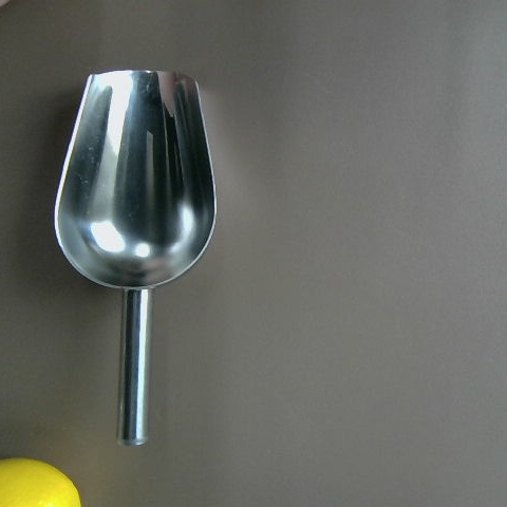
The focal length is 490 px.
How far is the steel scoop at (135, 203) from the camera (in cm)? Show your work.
True size ≈ 24.0 cm
Edge pixels: (135, 71), (135, 444)
Apparent size = 444 - 71 = 373 px
Depth = focal length × true size / apparent size = 490 × 24.0 / 373 = 31.5 cm
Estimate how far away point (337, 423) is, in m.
0.36
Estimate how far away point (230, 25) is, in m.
0.34
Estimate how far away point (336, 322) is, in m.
0.36
